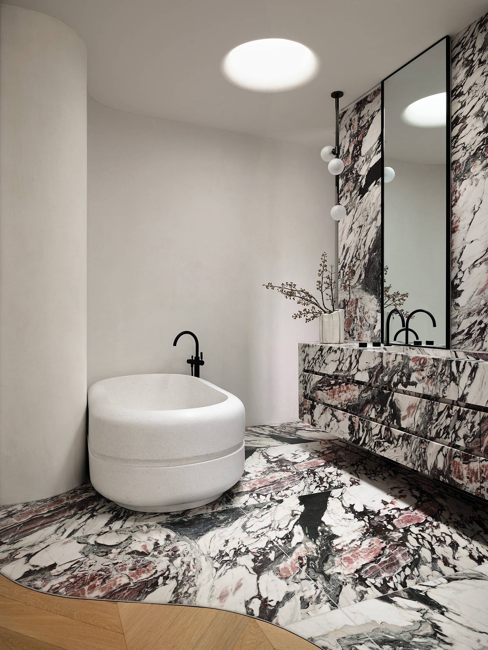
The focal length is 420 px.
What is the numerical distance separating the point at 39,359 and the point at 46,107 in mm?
1368

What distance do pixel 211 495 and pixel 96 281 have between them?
1847 mm

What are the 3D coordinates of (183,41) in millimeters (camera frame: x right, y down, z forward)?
(-356, -1664, 2439)

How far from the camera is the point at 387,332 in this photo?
114 inches

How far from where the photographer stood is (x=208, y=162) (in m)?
3.51

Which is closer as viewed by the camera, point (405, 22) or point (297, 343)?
point (405, 22)

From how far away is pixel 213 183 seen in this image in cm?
353

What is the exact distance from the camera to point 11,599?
4.74ft

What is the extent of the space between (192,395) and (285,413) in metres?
1.12

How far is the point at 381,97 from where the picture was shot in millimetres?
2889

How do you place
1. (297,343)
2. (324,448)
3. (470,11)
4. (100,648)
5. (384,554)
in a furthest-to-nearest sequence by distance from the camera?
(297,343), (324,448), (470,11), (384,554), (100,648)

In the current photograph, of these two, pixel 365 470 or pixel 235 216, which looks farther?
pixel 235 216

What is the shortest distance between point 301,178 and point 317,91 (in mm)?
929

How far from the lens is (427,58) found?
8.29ft

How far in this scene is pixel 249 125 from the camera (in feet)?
11.5

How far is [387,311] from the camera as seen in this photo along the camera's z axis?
2.89 metres

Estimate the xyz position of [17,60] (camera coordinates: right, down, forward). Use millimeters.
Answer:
(-1195, -1395, 2191)

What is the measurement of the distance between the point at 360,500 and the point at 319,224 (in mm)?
2539

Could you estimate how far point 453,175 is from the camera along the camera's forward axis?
2.43 metres

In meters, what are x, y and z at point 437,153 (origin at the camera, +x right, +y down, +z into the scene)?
(1.16, -1.03, 2.50)

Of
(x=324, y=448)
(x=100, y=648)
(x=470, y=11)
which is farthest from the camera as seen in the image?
(x=324, y=448)

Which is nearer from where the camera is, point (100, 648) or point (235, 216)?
point (100, 648)

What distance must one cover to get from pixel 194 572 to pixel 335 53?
9.47 ft
